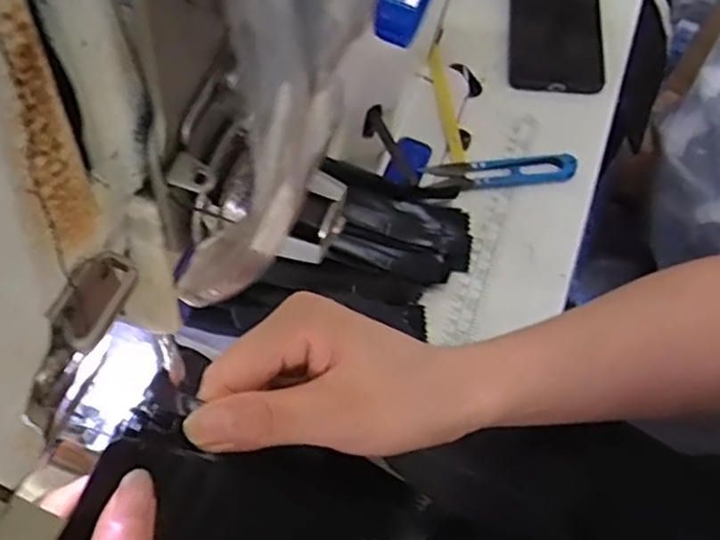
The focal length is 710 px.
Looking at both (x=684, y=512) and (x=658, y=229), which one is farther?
(x=658, y=229)

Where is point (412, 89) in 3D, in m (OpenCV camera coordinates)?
(0.043, -0.148, 0.586)

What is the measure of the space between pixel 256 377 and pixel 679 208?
20.23 inches

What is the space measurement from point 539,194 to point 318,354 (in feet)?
1.017

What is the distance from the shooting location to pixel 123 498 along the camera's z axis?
0.235 m

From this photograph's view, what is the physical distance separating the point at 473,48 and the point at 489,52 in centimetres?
1.5

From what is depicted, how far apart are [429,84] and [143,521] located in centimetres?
44.2

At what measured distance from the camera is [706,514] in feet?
1.558

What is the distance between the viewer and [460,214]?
1.667 feet

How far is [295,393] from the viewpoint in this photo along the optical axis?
0.268 metres

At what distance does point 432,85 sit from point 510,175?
0.357 feet

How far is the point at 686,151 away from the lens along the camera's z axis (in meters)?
0.643

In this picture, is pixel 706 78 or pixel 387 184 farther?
pixel 706 78

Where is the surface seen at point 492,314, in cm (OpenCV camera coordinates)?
(9.0, 3.0, 48.6)

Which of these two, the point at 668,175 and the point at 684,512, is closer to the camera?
the point at 684,512

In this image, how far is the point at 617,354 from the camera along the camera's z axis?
1.092 ft

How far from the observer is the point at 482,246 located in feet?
1.675

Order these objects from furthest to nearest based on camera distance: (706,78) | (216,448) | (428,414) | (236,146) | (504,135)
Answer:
1. (706,78)
2. (504,135)
3. (428,414)
4. (216,448)
5. (236,146)

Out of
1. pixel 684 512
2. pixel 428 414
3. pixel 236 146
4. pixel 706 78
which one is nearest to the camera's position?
pixel 236 146

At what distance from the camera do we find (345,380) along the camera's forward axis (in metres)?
0.272

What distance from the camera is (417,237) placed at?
497 millimetres

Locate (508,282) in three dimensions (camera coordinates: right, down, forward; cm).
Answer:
(10.3, 0.9, 49.8)

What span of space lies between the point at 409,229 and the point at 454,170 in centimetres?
7.7
